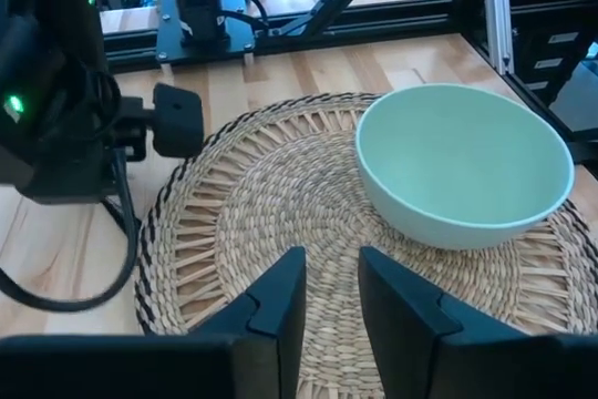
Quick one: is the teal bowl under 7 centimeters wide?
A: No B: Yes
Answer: A
